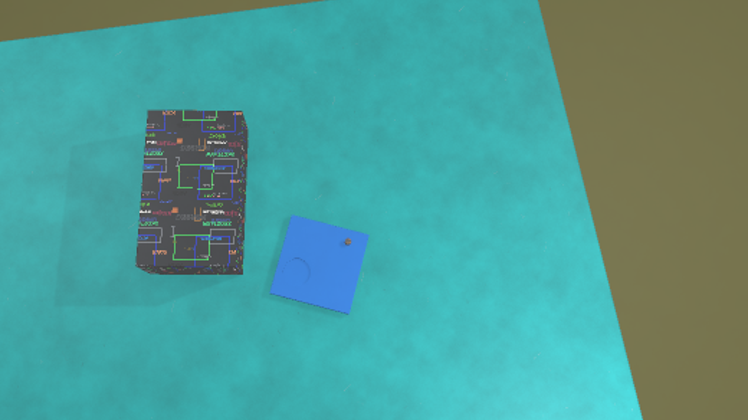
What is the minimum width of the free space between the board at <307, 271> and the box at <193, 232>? Around 45 mm
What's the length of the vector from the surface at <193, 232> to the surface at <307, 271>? Around 177 mm
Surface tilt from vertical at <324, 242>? Around 90°
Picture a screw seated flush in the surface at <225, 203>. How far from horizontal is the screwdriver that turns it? Around 90°
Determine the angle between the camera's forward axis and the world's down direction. Around 12°
